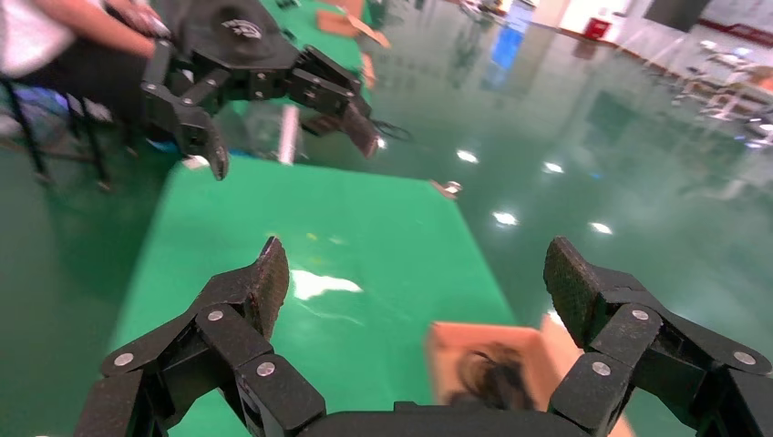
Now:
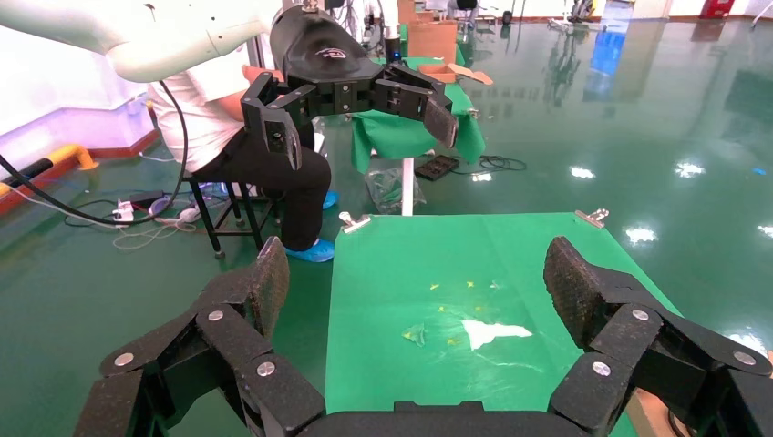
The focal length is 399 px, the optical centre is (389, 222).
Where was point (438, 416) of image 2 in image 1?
on the gripper
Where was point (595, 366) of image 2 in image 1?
on the gripper
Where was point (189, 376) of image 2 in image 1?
on the gripper
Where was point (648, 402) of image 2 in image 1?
[444, 356]
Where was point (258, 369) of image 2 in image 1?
on the gripper
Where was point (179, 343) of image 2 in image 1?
on the gripper
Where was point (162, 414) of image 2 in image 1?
on the gripper
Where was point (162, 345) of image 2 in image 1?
on the gripper
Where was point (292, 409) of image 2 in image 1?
on the gripper
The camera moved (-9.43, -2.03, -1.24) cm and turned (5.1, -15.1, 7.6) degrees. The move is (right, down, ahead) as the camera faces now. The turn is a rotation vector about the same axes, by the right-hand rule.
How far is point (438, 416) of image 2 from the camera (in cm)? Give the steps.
Match in image 1: it moves with the camera, so can't triangulate
Depth by eye ≈ 6.8 cm
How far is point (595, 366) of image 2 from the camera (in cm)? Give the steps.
Match in image 1: it moves with the camera, so can't triangulate
Depth by eye ≈ 8.0 cm
